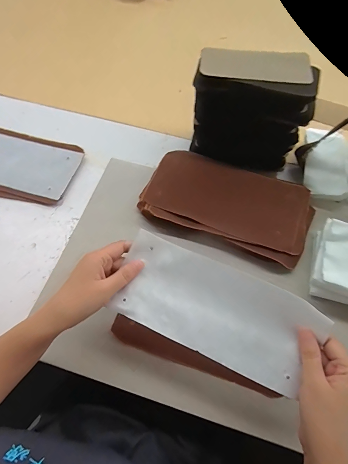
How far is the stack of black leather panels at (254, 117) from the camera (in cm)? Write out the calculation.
Edge pixels: (194, 109), (315, 109)
True span ≈ 21.1 cm
Span in pixels = 315 - 194 = 121 px
Focal length ≈ 280 px
Distance = focal length * true span / span in pixels = 280 * 21.1 / 121 = 48.8 cm
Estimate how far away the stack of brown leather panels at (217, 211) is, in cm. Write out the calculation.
Edge pixels: (152, 174), (307, 233)
True span ≈ 28.7 cm
Span in pixels = sqrt((307 - 152)^2 + (233 - 174)^2) = 166 px
Distance = focal length * true span / span in pixels = 280 * 28.7 / 166 = 48.4 cm
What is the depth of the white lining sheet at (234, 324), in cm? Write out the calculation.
Edge pixels: (125, 258), (323, 343)
True span ≈ 25.8 cm
Span in pixels = sqrt((323 - 125)^2 + (343 - 258)^2) = 215 px
Distance = focal length * true span / span in pixels = 280 * 25.8 / 215 = 33.6 cm
